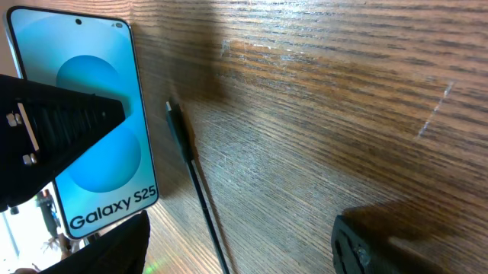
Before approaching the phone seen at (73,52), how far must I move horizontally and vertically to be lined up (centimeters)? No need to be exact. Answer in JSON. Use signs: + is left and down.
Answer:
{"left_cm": 11, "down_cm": -6}
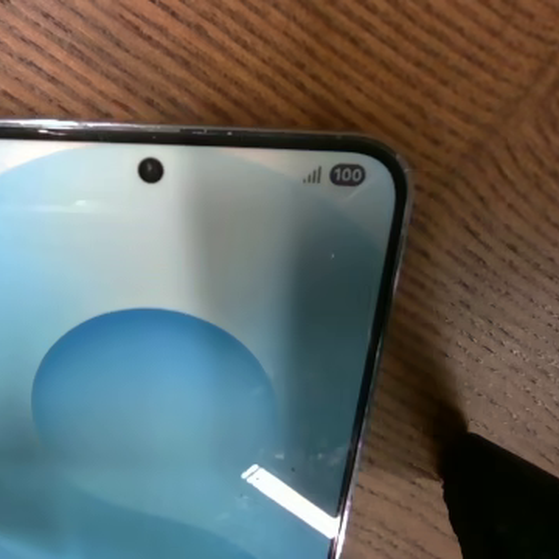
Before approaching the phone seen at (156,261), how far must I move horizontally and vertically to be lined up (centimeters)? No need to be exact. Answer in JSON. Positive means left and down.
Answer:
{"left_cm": 1, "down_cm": -4}
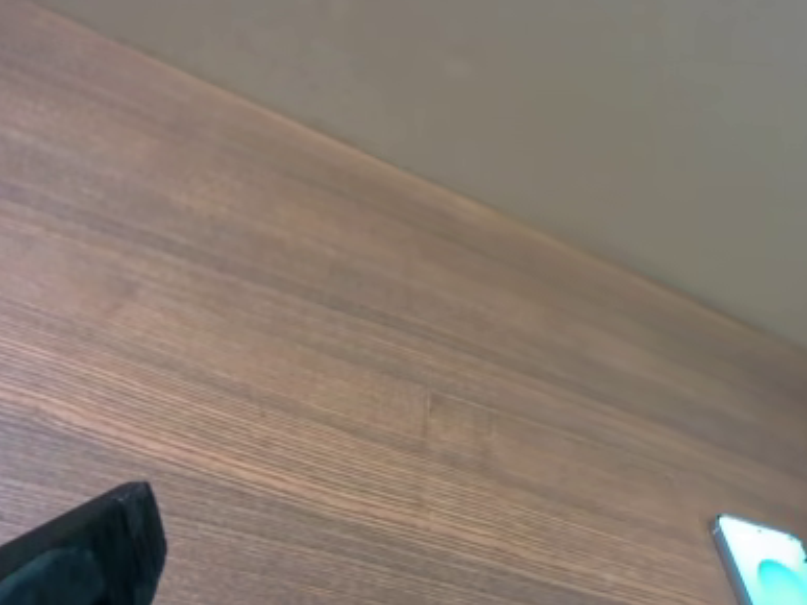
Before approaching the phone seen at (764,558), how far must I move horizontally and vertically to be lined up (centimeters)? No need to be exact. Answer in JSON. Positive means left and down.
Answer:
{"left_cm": -16, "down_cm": 25}
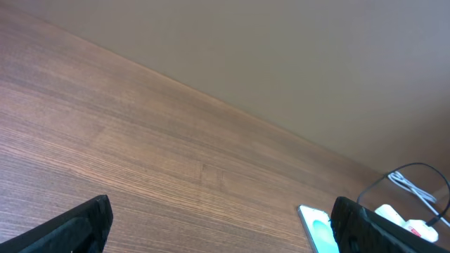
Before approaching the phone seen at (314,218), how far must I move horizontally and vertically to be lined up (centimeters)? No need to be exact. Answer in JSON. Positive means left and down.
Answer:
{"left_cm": -16, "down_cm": 25}
